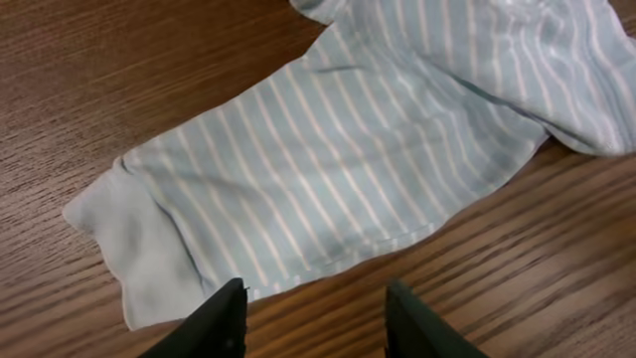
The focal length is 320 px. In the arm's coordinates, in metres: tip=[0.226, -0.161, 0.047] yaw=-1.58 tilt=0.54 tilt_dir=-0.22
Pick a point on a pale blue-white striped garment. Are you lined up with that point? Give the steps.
Pale blue-white striped garment: pixel (319, 173)
Spot straight below the gripper: (300, 258)
Offset right in the image ≈ 0.009 m
Offset up in the image ≈ 0.041 m
Image right, in the arm's axes = (cos(yaw), sin(yaw)) = (cos(-1.58), sin(-1.58)) = (-0.009, -1.000)
Image up, in the arm's axes = (-sin(yaw), cos(yaw)) = (1.000, -0.009)
Move = offset right * image right + offset up * image up = 0.009 * (-0.009, -1.000) + 0.041 * (1.000, -0.009) = (0.041, -0.009) m
New position = tip + move = (0.226, -0.161) + (0.041, -0.009) = (0.267, -0.170) m
Distance to move = sqrt(0.041^2 + (-0.009)^2) = 0.042 m
Lined up (within 0.02 m)? 0.042 >= 0.02, so no
